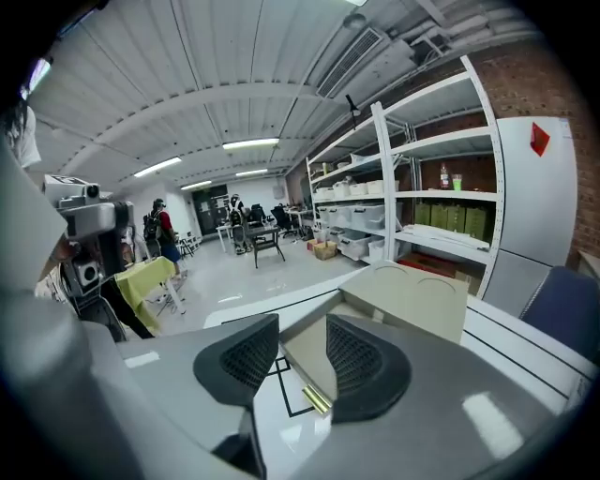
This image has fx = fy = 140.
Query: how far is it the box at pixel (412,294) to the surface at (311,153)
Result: Close to 4.65 m.
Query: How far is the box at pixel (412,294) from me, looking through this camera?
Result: Somewhere near 0.23 m.
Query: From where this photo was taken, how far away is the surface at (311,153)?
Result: Approximately 3.89 m.
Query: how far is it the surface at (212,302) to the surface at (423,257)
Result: About 2.72 m.
